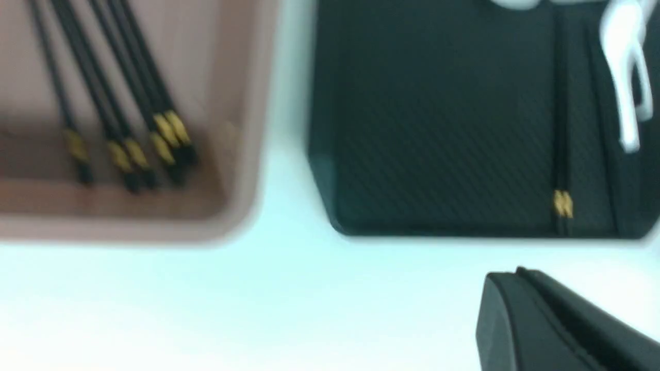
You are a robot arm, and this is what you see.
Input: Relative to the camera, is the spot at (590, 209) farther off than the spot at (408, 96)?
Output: yes
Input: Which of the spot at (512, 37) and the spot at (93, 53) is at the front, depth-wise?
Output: the spot at (93, 53)
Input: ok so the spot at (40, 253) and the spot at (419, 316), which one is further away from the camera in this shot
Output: the spot at (419, 316)
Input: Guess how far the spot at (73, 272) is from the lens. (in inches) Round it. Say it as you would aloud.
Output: thirteen inches
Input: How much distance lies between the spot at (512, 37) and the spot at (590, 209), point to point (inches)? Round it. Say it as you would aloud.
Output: eight inches
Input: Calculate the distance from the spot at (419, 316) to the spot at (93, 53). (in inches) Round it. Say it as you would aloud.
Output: thirteen inches
